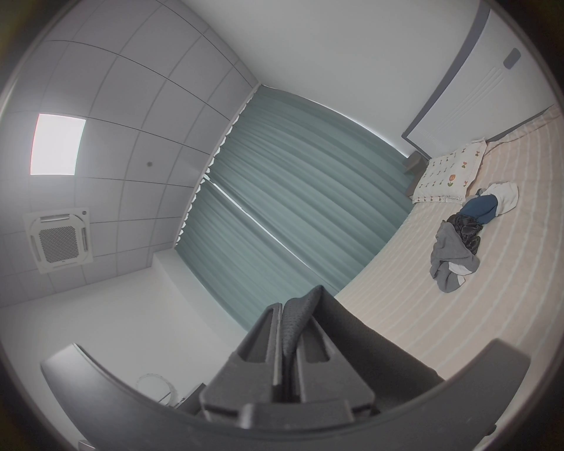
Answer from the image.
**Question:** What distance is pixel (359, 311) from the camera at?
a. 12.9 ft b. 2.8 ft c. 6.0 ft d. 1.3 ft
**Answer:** b. 2.8 ft

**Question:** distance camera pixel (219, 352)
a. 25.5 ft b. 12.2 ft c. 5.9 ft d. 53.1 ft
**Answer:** c. 5.9 ft

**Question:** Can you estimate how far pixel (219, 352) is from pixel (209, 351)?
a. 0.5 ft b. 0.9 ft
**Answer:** a. 0.5 ft

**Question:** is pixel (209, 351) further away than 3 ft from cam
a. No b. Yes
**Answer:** b. Yes

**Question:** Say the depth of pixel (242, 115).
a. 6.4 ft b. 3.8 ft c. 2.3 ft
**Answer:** a. 6.4 ft

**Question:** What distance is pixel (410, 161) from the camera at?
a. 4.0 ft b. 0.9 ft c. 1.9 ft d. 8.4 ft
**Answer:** a. 4.0 ft

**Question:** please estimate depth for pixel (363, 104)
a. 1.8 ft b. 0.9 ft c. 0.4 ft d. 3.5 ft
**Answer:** d. 3.5 ft

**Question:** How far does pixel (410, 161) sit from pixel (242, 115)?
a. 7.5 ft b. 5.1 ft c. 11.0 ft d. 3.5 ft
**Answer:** a. 7.5 ft

